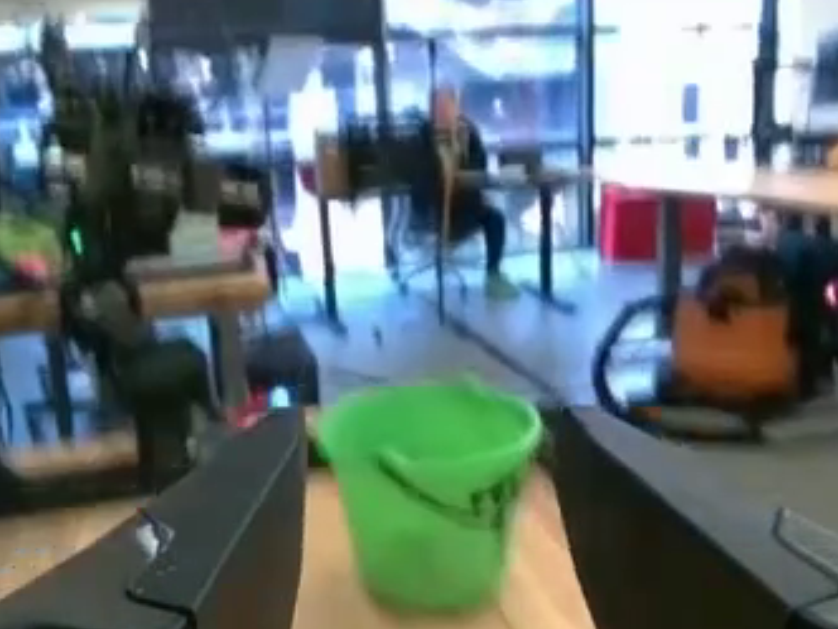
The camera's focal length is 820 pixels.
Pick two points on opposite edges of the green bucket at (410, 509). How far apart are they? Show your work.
Actual size: about 18.2 cm
Opposite edges: (426, 385), (441, 610)
Size in the image = sqrt((441 - 426)^2 + (610 - 385)^2) = 225 px
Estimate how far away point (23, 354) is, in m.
3.795
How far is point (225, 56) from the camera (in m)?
4.769
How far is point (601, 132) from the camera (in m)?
5.032
